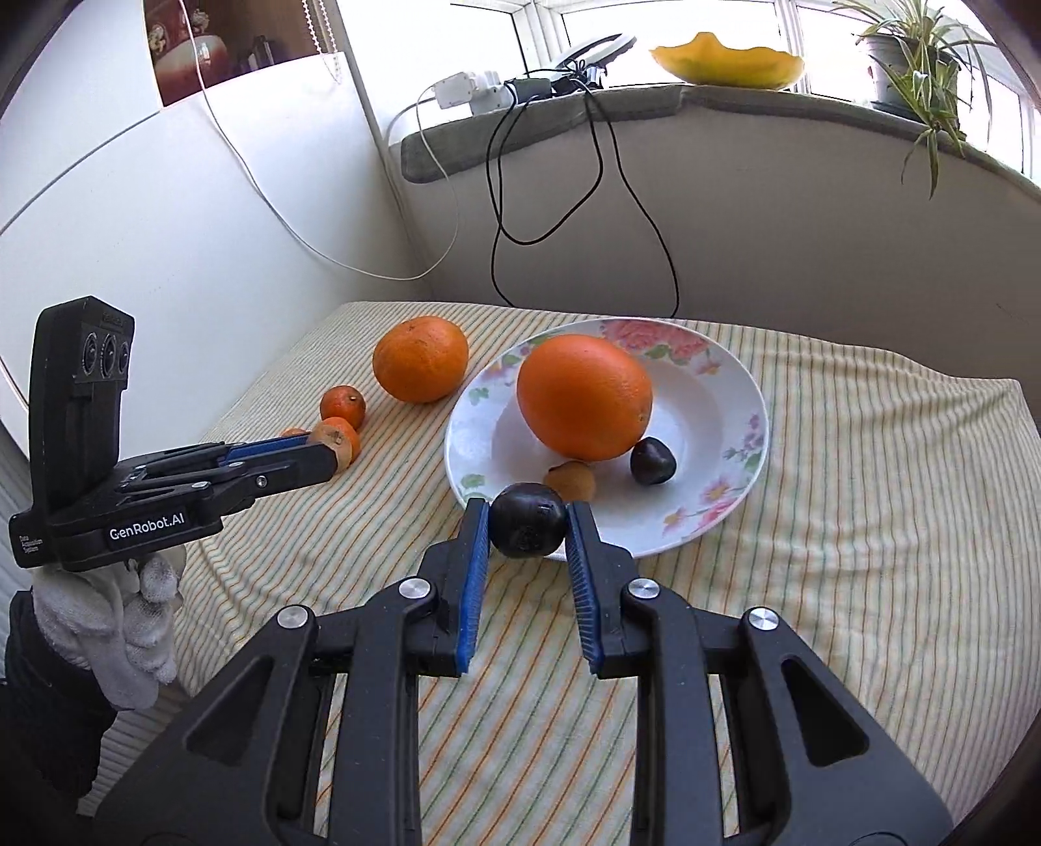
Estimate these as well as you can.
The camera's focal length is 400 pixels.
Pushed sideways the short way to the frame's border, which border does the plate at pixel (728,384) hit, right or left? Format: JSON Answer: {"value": "right"}
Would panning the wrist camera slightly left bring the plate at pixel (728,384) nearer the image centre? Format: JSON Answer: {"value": "no"}
